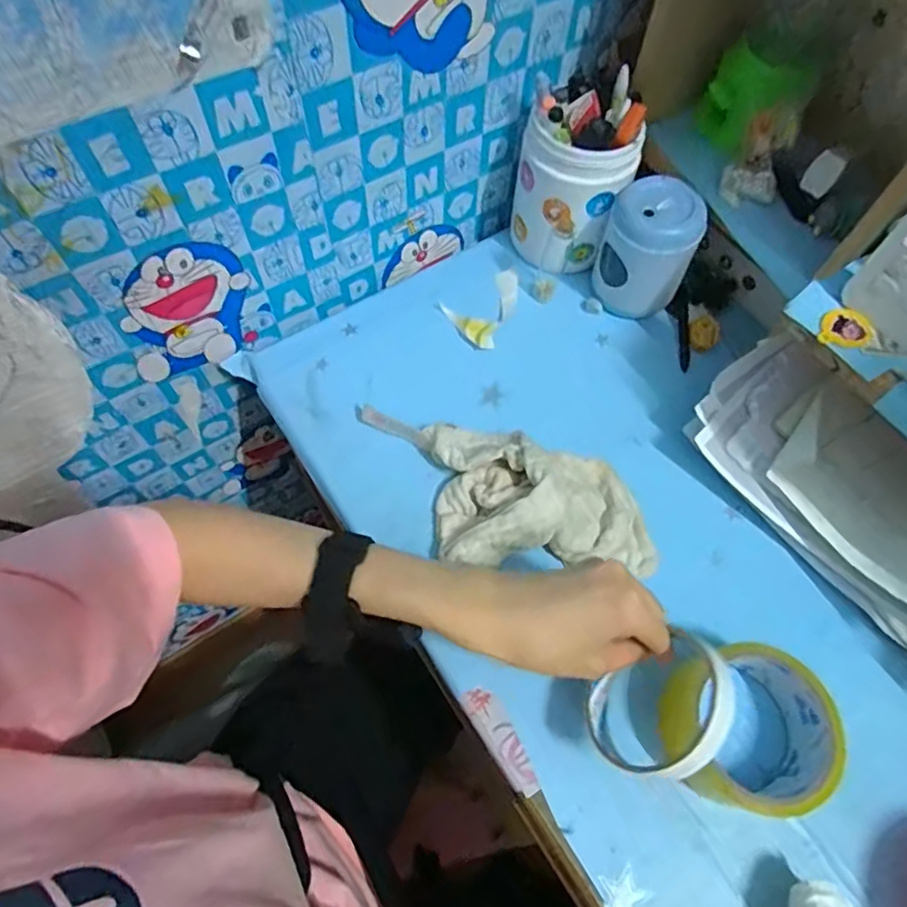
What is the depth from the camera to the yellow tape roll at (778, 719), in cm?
36.4
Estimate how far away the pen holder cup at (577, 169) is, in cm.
49.5
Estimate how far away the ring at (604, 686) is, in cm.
33.4
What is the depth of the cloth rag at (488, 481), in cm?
42.3
